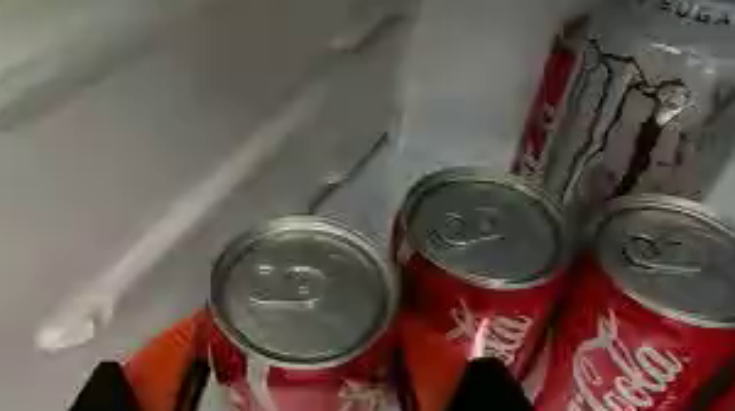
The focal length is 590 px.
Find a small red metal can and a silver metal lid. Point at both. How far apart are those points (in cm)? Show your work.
Small red metal can: pixel (674, 294), depth ~ 16.6 cm
Silver metal lid: pixel (305, 294), depth ~ 16.5 cm
Difference in the image plane ~ 10.5 cm
Depth difference = 16.6 - 16.5 = 0.1 cm
Distance = sqrt(difference in the image plane**2 + depth difference**2) = sqrt(10.5**2 + 0.1**2) = 10.5 cm
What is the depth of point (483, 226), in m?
0.184
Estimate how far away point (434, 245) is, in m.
0.179
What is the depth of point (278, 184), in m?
0.271
